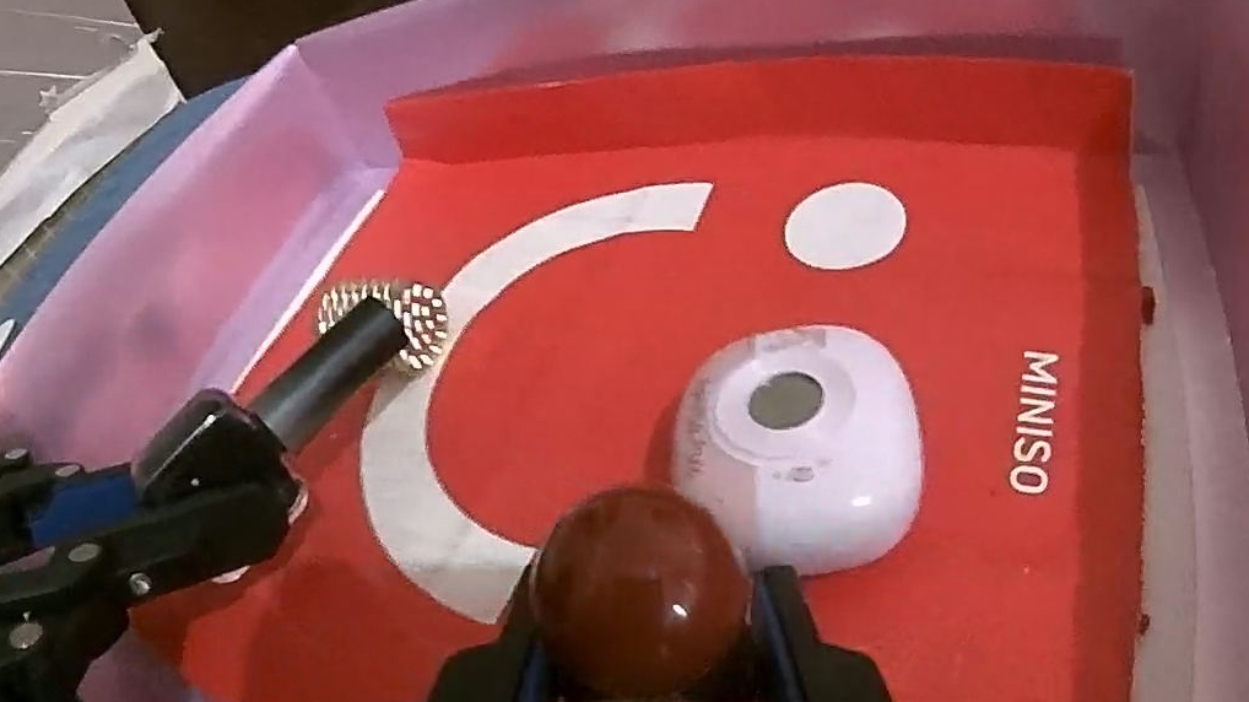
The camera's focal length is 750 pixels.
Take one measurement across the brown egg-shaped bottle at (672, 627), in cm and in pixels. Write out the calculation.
True size ≈ 2.6 cm
Edges: (556, 672), (750, 598)
Apparent size = √((750 − 556)² + (672 − 598)²) = 208 px
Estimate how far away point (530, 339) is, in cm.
20.0
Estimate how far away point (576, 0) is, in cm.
20.7
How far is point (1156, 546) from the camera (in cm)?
11.6
